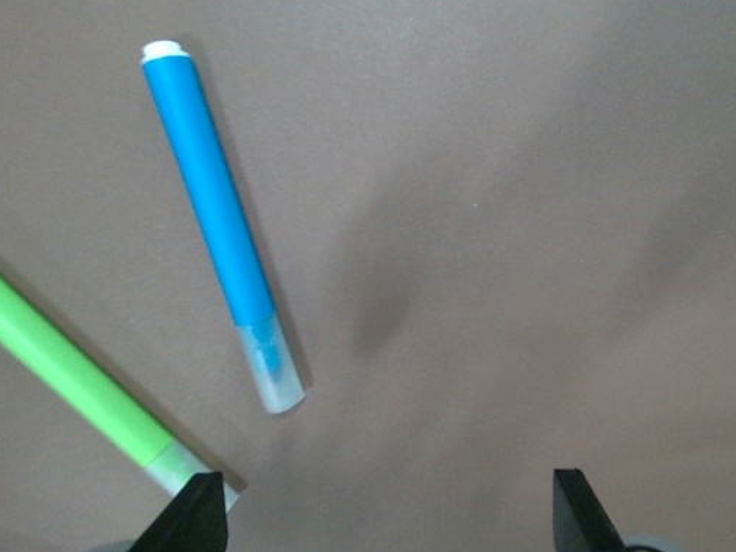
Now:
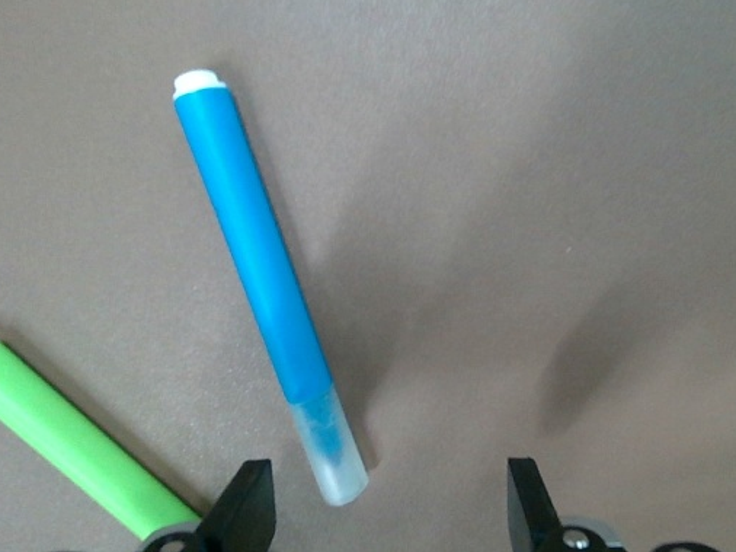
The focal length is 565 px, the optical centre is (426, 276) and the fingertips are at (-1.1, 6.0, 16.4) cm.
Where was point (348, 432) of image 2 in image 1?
[286, 351]
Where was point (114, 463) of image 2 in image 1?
[87, 374]
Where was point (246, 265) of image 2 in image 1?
[203, 210]
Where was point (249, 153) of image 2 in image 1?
[207, 113]
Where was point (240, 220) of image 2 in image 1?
[198, 169]
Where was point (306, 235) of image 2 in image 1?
[255, 185]
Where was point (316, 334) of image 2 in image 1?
[262, 270]
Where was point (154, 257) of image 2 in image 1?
[125, 199]
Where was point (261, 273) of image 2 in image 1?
[214, 214]
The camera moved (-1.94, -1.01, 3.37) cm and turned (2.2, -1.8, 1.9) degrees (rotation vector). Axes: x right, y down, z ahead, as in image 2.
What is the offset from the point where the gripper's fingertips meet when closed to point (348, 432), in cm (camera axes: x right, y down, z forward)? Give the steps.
Match in image 1: (286, 351)
Lens distortion: small
Corrected for the turn = (286, 351) rotated by (-2.2, 1.8, -1.9) degrees = (307, 377)
Parallax in y = 377 - 432 = -55 px
Pixels from centre = 377 - 276 = 101 px
Depth = (focal length * move down - pixels from centre * move ahead) / parallax = (565 * (-1.01) - 101 * 3.37) / (-55) = (-570.65 - 340.37) / (-55) = -911.02 / (-55) = 16.6 cm
Right of the camera = (x - centre x) * depth / focal length = (348 - 426) * 16.6 / 565 = -2.3 cm
Down from the camera = (y - centre y) * depth / focal length = (432 - 276) * 16.6 / 565 = 4.6 cm
Offset = (right, down, depth) - fingertips = (-2.3, 4.6, 16.6) - (-1.1, 6.0, 16.4) = (-1.2, -1.4, 0.2) cm
Would the fingertips close on that exact spot? maybe
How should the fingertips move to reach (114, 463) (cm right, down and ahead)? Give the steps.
Match in image 1: (87, 374)
Lens distortion: small
Corrected for the turn = (87, 374) rotated by (-2.2, 1.8, -1.9) degrees = (112, 405)
Parallax in y = 405 - 463 = -58 px
Pixels from centre = 405 - 276 = 129 px
Depth = (focal length * move down - pixels from centre * move ahead) / parallax = (565 * (-1.01) - 129 * 3.37) / (-58) = (-570.65 - 434.73) / (-58) = -1005.38 / (-58) = 17.3 cm
Right of the camera = (x - centre x) * depth / focal length = (114 - 426) * 17.3 / 565 = -9.6 cm
Down from the camera = (y - centre y) * depth / focal length = (463 - 276) * 17.3 / 565 = 5.7 cm
Offset = (right, down, depth) - fingertips = (-9.6, 5.7, 17.3) - (-1.1, 6.0, 16.4) = (-8.5, -0.3, 0.9) cm
Would the fingertips close on that exact spot? no
